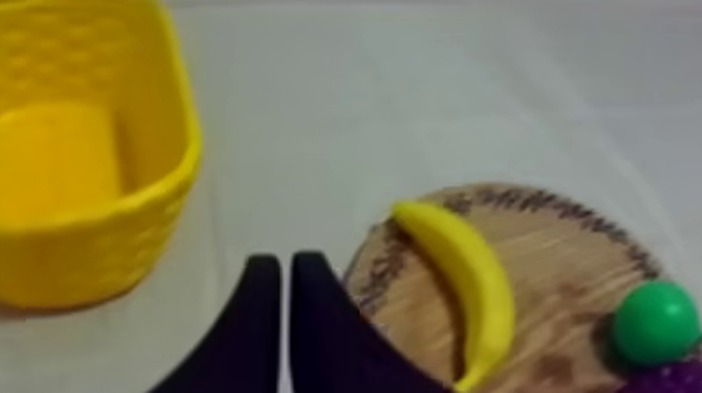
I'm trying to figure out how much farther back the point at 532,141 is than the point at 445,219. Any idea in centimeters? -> 16.9
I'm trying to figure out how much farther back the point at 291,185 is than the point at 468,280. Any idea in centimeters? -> 7.5
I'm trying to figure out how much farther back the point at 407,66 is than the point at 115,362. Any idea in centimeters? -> 30.4
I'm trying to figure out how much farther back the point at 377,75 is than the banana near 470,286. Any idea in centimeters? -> 20.6
